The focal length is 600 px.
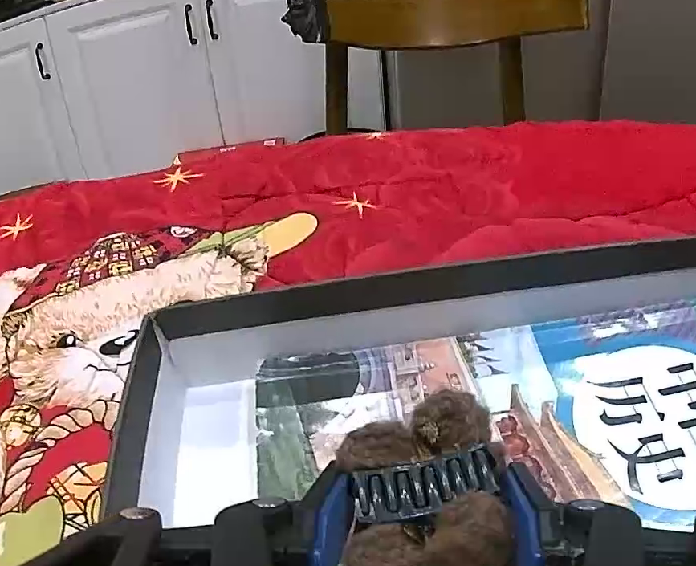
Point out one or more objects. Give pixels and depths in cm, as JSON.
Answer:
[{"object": "colourful book", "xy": [631, 394], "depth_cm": 19.6}, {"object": "shallow black-rimmed box", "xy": [510, 262], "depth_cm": 21.5}, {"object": "red teddy-bear quilt", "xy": [430, 185], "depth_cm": 34.2}]

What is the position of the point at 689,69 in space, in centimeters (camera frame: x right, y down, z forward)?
(76.5, -51.7, 116.7)

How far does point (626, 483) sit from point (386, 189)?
222 millimetres

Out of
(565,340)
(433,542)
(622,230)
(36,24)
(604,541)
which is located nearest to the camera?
(604,541)

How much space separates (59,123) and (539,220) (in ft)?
5.392

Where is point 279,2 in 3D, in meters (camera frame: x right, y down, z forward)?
(-0.191, -0.716, 1.417)

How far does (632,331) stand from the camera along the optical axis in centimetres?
21.9

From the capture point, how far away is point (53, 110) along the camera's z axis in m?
1.547

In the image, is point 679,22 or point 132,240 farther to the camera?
point 679,22

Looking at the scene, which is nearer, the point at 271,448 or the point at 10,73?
the point at 271,448

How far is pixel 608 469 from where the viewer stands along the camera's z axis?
175mm

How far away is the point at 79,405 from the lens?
0.778 feet

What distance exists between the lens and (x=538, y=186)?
0.331 m

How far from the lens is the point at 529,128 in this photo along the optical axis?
39.4cm

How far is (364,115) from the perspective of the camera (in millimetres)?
1588

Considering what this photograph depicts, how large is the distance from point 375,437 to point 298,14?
0.869m

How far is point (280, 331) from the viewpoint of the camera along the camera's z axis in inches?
8.67

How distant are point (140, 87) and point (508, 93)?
40.87 inches
